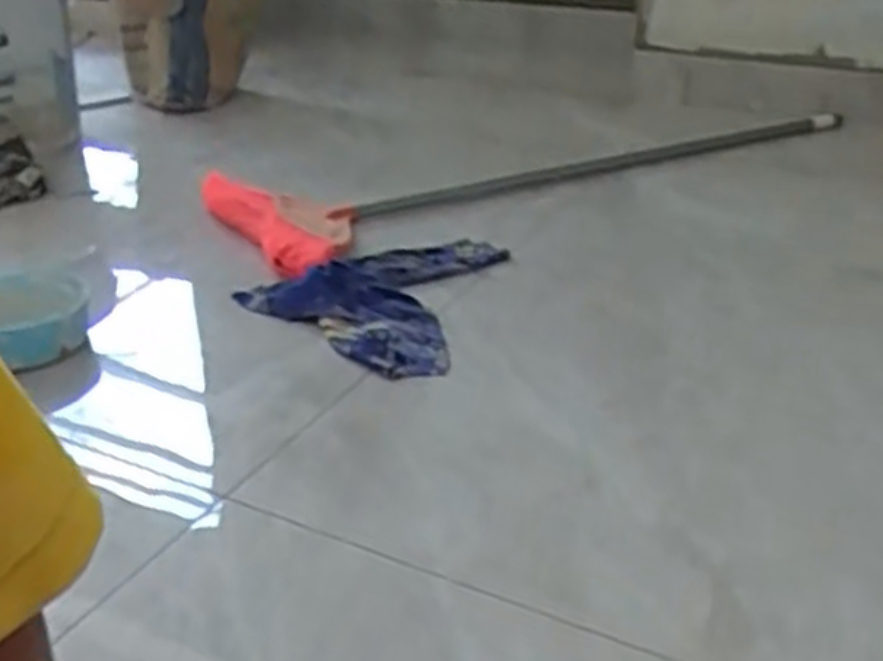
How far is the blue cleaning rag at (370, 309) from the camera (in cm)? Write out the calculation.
Endpoints: (231, 297), (509, 259)
Physical size ≈ 36.3 cm
Apparent size = sqrt((509 - 231)^2 + (297 - 259)^2) = 281 px
Focal length ≈ 1040 px
Distance = focal length * physical size / apparent size = 1040 * 36.3 / 281 = 134.3 cm
